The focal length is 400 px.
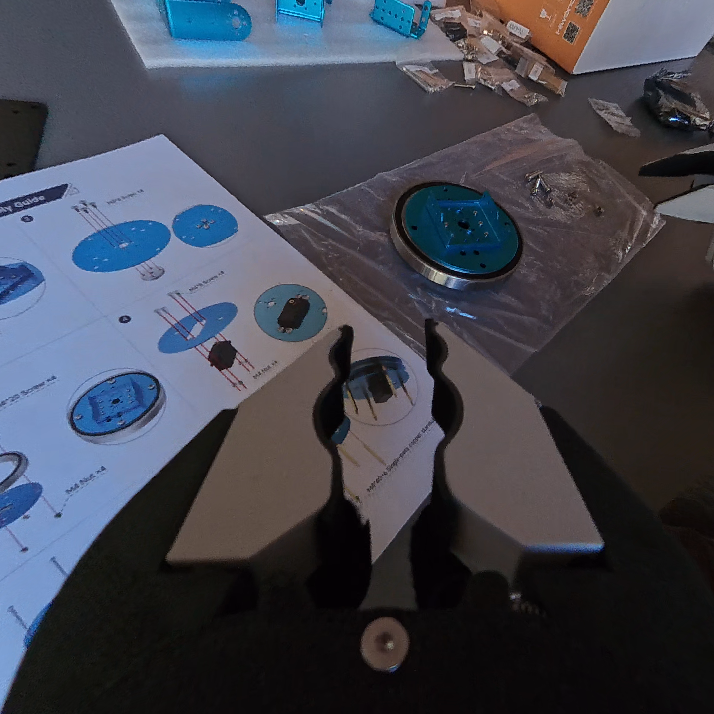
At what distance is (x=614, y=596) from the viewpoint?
0.177 ft

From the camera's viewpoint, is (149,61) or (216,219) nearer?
(216,219)

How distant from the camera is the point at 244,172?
0.938 ft

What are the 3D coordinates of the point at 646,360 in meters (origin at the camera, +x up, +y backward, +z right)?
(-0.004, -0.253, 0.199)

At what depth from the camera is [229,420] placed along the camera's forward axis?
9.4 cm

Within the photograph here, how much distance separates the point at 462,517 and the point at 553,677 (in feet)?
0.086

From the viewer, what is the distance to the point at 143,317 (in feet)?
0.710

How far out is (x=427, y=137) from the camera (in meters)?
0.345

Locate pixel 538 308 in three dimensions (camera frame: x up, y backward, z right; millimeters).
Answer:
(31, -262, 126)

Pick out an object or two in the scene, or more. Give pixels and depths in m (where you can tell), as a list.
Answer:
- clear plastic bag (526, 271)
- white foam sheet (237, 54): 0.351 m
- printed assembly sheet (72, 353): 0.201 m

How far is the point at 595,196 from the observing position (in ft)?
1.122

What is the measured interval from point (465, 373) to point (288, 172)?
0.244 metres

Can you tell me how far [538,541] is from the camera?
0.062 metres

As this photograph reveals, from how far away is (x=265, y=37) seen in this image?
37.4 cm

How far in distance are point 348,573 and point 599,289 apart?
10.15 inches

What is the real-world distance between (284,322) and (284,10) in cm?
35.6

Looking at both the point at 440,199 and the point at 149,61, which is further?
the point at 149,61

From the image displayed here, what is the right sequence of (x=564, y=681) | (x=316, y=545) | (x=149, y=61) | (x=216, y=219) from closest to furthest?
(x=564, y=681) < (x=316, y=545) < (x=216, y=219) < (x=149, y=61)
